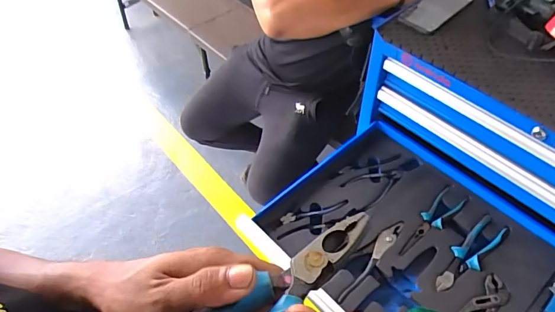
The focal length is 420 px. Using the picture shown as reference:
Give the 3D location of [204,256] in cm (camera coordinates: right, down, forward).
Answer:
(-4.9, 6.8, 28.4)

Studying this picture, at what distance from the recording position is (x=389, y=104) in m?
0.889

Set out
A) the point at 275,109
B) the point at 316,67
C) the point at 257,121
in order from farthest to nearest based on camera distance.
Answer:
the point at 257,121 > the point at 275,109 > the point at 316,67

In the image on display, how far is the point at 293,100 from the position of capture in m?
1.245

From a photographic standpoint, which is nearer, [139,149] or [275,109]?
[275,109]

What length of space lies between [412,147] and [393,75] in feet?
0.563

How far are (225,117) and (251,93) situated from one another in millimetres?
180

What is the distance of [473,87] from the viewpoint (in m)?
0.718

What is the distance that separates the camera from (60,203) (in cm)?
178.0

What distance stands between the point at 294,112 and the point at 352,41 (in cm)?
34.6

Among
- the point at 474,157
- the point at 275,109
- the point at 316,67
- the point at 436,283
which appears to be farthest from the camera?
the point at 275,109

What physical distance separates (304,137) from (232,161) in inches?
23.98

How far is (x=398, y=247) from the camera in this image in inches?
30.46

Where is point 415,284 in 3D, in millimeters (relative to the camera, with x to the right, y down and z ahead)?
(239, 223, 735)

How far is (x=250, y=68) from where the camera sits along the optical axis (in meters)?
1.331

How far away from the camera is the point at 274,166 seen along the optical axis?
1246 millimetres

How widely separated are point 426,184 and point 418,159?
67 mm

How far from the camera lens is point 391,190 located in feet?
2.805

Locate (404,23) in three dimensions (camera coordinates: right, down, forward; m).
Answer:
(0.237, -0.247, 0.790)

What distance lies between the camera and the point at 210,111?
1.449 m

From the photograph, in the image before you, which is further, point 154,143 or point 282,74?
point 154,143

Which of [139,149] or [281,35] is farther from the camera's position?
[139,149]

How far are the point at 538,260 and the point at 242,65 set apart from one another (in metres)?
0.961
